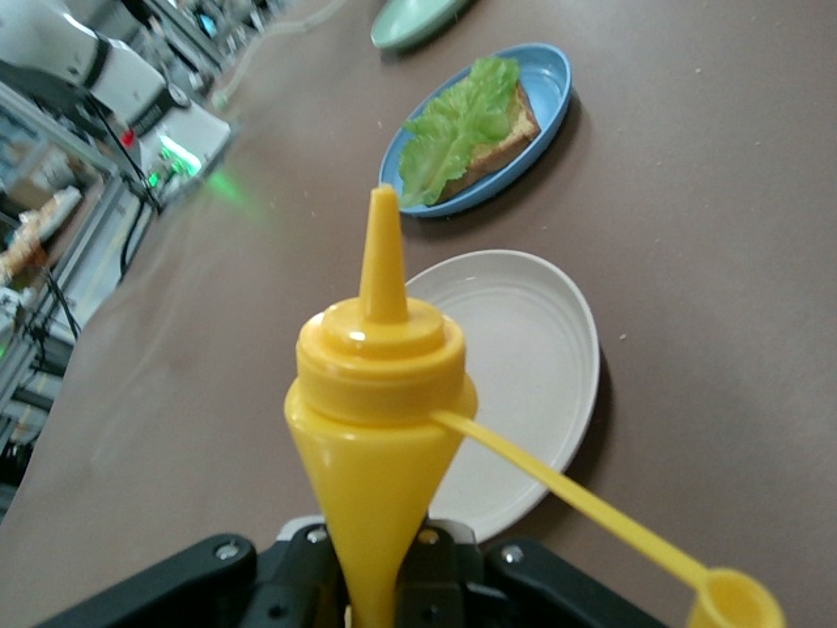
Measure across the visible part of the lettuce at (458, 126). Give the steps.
Physical size ≈ 13.5 cm
Edges: (402, 178), (520, 70)
Apparent size = sqrt((520 - 402)^2 + (178 - 70)^2) = 160 px
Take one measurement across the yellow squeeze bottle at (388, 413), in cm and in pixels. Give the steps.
Physical size ≈ 3.7 cm
Edges: (296, 377), (460, 441)
Apparent size = sqrt((460 - 296)^2 + (441 - 377)^2) = 176 px
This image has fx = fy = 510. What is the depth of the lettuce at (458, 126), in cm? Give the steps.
Depth = focal length * physical size / apparent size = 510 * 13.5 / 160 = 43.0 cm
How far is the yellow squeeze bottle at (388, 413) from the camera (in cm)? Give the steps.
Depth = focal length * physical size / apparent size = 510 * 3.7 / 176 = 10.7 cm
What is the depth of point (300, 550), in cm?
11.3
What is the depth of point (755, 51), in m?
0.333
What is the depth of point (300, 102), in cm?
88.0
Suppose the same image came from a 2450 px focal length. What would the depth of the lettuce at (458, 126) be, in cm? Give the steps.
Depth = focal length * physical size / apparent size = 2450 * 13.5 / 160 = 206.7 cm
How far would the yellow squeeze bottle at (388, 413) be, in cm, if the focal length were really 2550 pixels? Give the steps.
Depth = focal length * physical size / apparent size = 2550 * 3.7 / 176 = 53.6 cm
